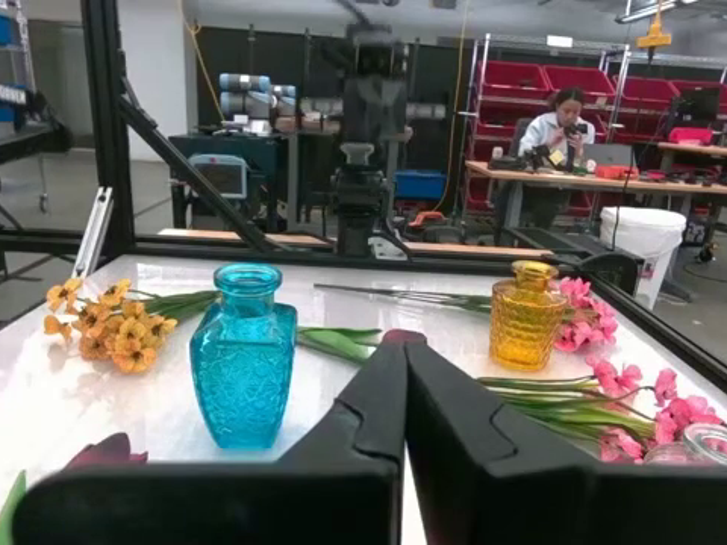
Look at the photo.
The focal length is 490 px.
(1) depth of the surface at [356, 126]
[inches]
Solution: 21.4
(2) nearer the camera? the surface at [412, 418] or the surface at [594, 84]
Solution: surface at [412, 418]
(3) I want to know how far the surface at [315, 165] is from the camera. [inches]
Solution: 119.0
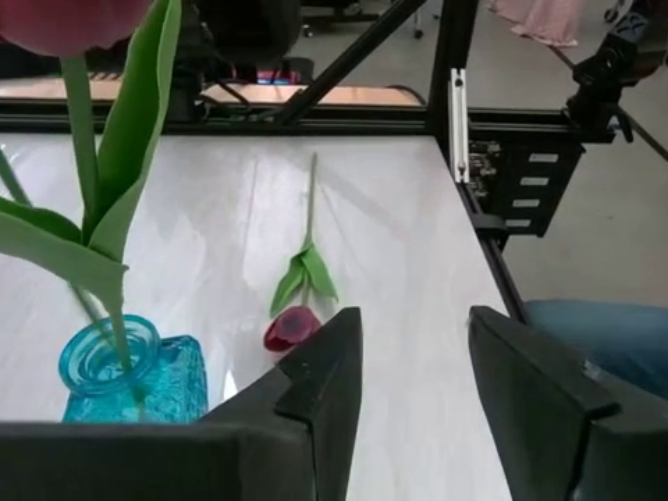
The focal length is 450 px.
(4) depth of the surface at [393, 183]
[inches]
Solution: 22.6
(5) nearer the camera? the surface at [298, 170] or the surface at [533, 34]
Solution: surface at [298, 170]
(6) I want to know how far the surface at [434, 137] is from the camera. [inches]
Solution: 26.0
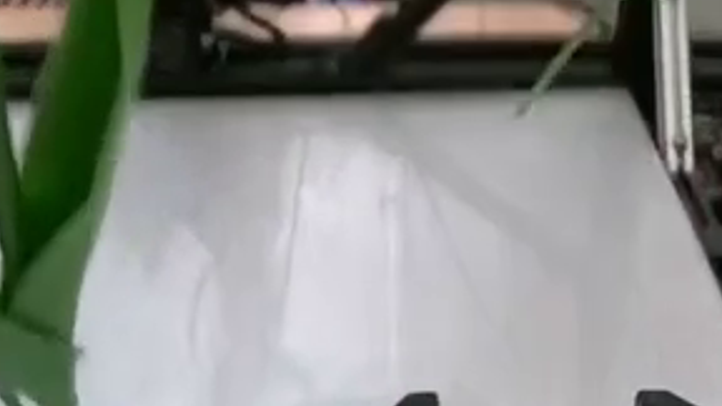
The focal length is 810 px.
(7) depth of the surface at [241, 389]
[inches]
Solution: 16.7
(8) nearer the camera? the surface at [292, 399] or the surface at [442, 244]
Solution: surface at [292, 399]
(9) I want to know how far the surface at [683, 136] is from the camera. [inches]
Solution: 22.9
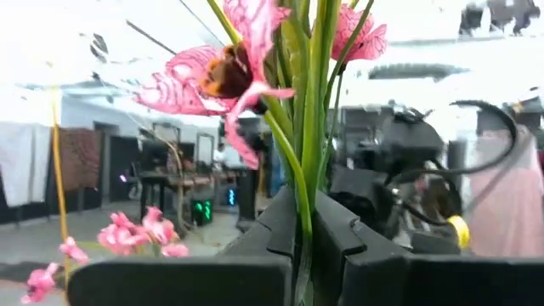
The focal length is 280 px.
(10) depth of the surface at [45, 252]
[inches]
Solution: 137.8
(11) nearer the camera? the surface at [523, 195] or the surface at [457, 45]
Solution: surface at [523, 195]
(12) I want to know how far the surface at [305, 192] is from the camera. [inches]
Solution: 3.5
